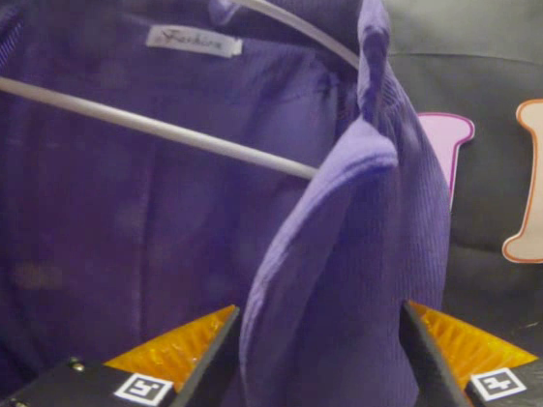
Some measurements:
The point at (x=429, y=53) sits 44.6 cm from the camera.
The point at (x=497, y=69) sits 37.2 cm from the camera.
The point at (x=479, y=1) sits 38.2 cm from the camera.
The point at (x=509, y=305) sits 37.7 cm from the camera.
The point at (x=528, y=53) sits 33.4 cm from the camera.
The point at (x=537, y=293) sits 35.3 cm from the camera.
